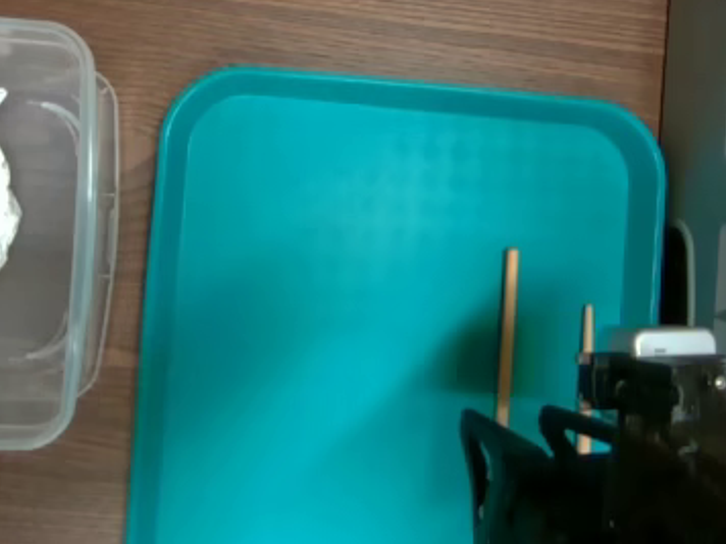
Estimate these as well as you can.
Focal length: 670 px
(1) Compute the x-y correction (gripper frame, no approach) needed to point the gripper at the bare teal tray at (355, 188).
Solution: right by 3.5 cm and down by 9.0 cm
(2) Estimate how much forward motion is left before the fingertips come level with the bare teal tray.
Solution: approx. 29.4 cm
